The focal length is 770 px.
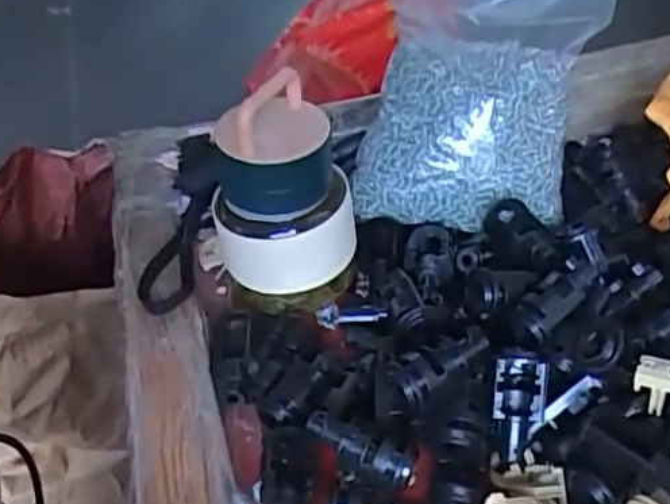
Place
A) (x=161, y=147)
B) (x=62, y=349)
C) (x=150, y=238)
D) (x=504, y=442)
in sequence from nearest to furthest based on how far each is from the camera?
(x=504, y=442) < (x=150, y=238) < (x=161, y=147) < (x=62, y=349)

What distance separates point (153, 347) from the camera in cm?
42.7

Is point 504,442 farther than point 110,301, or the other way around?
point 110,301

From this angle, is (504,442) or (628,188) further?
(628,188)

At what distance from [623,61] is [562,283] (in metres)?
0.257

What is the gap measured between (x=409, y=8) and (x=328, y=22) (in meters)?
0.325

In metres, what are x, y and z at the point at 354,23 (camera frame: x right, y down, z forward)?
(0.022, -0.254, 0.852)

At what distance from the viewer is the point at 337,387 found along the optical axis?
0.394 meters

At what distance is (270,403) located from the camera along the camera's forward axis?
38.7 cm

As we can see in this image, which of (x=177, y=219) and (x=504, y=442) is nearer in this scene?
(x=504, y=442)

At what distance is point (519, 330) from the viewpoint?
383 millimetres

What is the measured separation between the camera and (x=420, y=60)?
1.550 ft

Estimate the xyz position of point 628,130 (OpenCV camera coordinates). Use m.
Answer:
(0.207, -0.086, 0.541)

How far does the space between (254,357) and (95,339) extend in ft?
1.303

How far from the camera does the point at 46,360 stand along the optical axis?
28.77 inches

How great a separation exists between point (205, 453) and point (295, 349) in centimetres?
8.3

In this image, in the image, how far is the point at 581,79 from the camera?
1.822ft

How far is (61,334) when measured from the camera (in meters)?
0.731

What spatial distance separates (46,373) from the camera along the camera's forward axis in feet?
2.395

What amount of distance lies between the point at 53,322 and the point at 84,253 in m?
0.249

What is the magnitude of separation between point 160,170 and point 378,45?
40.9 centimetres

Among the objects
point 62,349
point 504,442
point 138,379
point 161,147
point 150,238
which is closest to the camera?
point 504,442

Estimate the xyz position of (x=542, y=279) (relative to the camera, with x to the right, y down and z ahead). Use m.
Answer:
(0.105, 0.014, 0.388)
